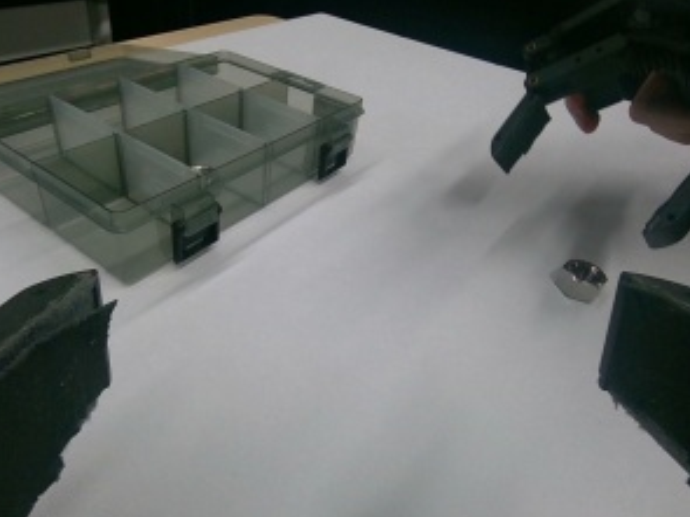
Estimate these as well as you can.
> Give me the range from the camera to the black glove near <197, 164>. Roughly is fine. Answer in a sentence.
I can't answer that: there isn't a black glove in the photo.
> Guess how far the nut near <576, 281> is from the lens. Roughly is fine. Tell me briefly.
27cm from the camera.
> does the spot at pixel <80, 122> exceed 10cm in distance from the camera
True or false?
true
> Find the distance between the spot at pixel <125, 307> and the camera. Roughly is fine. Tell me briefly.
Estimated at 22cm.
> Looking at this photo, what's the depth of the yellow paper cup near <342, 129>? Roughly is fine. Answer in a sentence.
This photo doesn't show any yellow paper cup.
